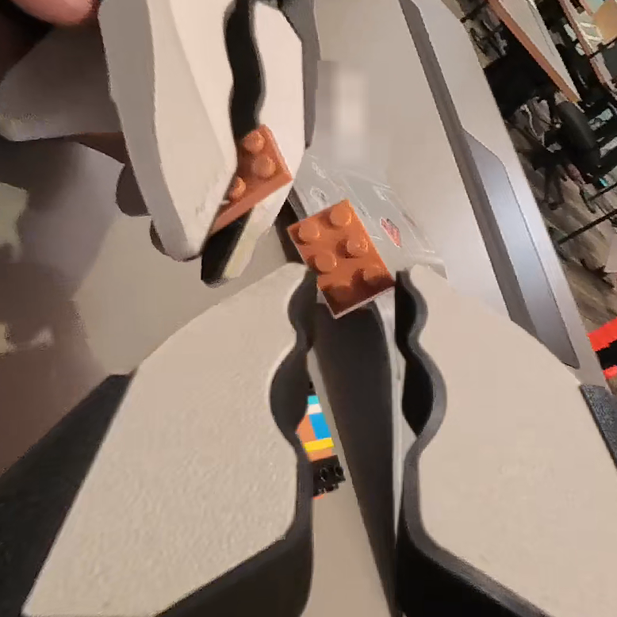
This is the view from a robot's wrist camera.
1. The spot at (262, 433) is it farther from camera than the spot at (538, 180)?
no
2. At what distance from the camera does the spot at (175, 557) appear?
7.0 centimetres
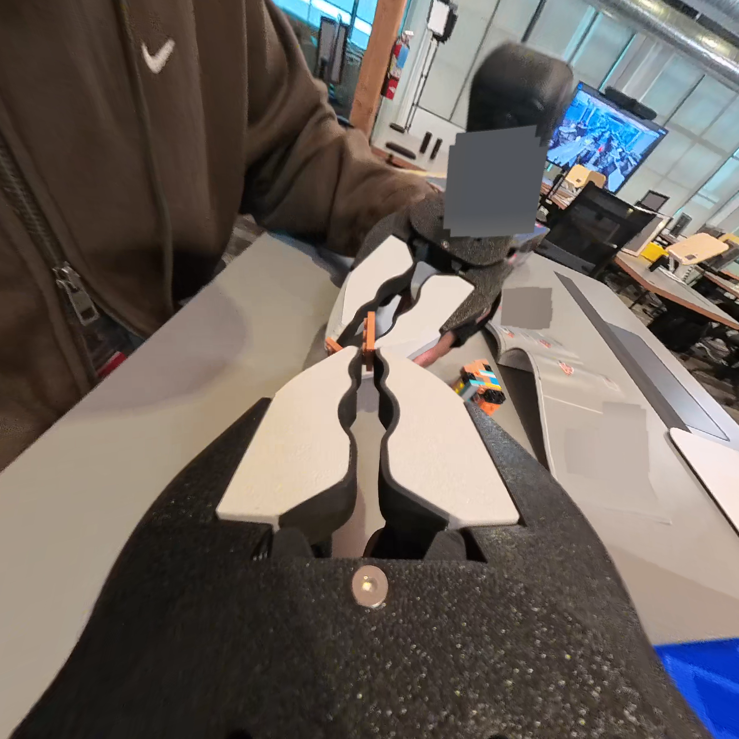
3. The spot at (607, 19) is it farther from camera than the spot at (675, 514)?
yes
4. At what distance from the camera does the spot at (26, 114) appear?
12.0 centimetres
